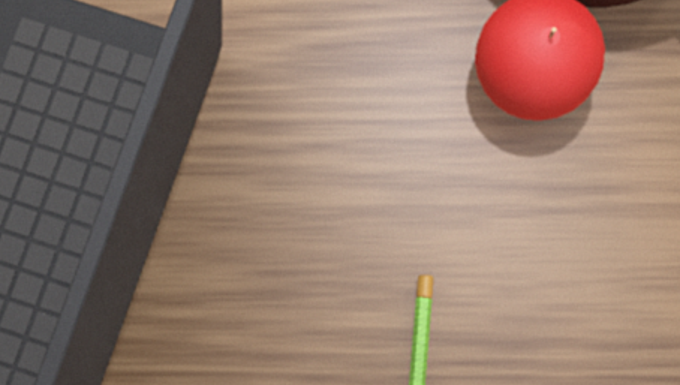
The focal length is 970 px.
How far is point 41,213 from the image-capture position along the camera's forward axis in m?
0.597

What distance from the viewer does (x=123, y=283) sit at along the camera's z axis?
522mm

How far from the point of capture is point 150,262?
0.602 meters

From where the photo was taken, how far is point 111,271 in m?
0.456

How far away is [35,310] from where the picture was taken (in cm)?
58.6

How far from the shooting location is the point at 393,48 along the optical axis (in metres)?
0.625
